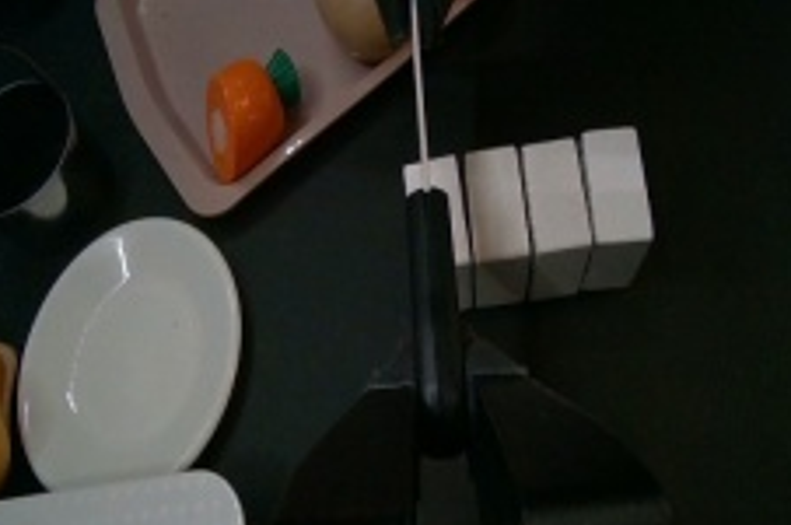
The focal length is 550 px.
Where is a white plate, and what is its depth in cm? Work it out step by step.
Pixel: (131, 362)
Endpoints: (22, 364), (240, 334)
Apparent size = √((240 - 22)² + (364 - 334)²) = 220 px
Real size ≈ 10.6 cm
Distance = focal length · real size / apparent size = 550 · 10.6 / 220 = 26.5 cm
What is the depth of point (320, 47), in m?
0.307
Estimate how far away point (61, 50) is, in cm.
32.9
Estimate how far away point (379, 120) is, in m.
0.292
